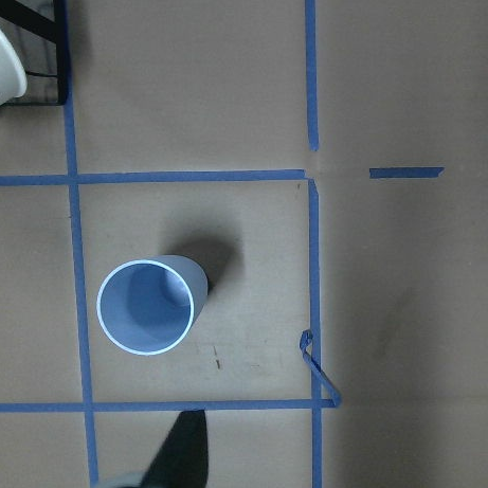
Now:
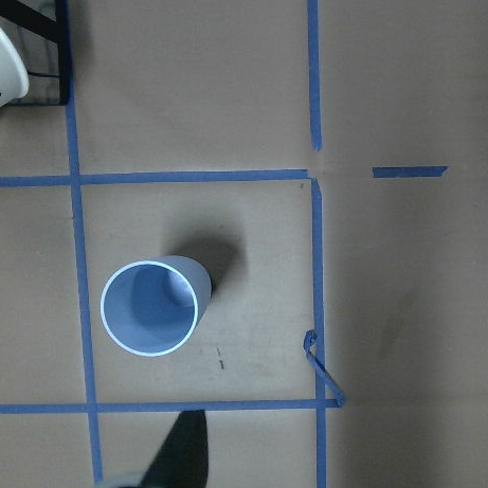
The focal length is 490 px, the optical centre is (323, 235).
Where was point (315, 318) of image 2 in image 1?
[312, 318]
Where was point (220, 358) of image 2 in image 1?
[217, 357]
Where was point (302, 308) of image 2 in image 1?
[298, 308]
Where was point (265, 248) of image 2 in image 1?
[261, 248]
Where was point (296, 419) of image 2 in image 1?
[292, 419]
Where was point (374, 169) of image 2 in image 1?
[371, 170]
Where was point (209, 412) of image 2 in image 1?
[206, 412]
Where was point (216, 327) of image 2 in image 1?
[213, 327]
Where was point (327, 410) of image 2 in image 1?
[323, 410]
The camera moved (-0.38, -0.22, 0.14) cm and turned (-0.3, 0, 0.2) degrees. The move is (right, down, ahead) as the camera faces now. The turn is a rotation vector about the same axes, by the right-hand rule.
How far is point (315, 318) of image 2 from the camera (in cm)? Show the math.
Same point in image 1: (312, 318)
Lens distortion: small
Without the rotation = (312, 318) rotated by (0.3, 0, -0.2) degrees = (312, 315)
Parallax in x = 312 - 315 = -3 px, too small to triangulate
Estimated depth ≈ 50.2 cm
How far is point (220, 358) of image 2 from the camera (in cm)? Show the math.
Same point in image 1: (217, 357)
Lens distortion: small
Without the rotation = (217, 357) rotated by (0.3, 0, -0.2) degrees = (218, 355)
Parallax in y = 355 - 358 = -3 px, too small to triangulate
Estimated depth ≈ 50.8 cm
